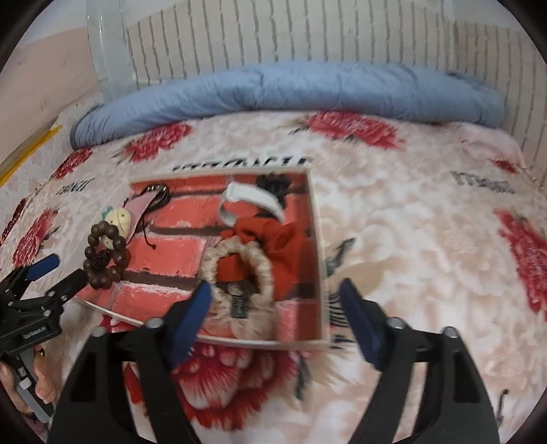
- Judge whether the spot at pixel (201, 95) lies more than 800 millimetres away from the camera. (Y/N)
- N
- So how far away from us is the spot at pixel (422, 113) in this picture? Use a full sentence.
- The depth at the spot at pixel (422, 113) is 496 millimetres.
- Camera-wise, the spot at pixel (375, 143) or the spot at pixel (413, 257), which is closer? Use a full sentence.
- The spot at pixel (375, 143) and the spot at pixel (413, 257) differ in depth, and the closer of them is the spot at pixel (413, 257).
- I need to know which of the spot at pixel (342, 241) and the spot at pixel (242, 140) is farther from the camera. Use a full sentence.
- Of the two, the spot at pixel (342, 241) and the spot at pixel (242, 140), the farther is the spot at pixel (242, 140).
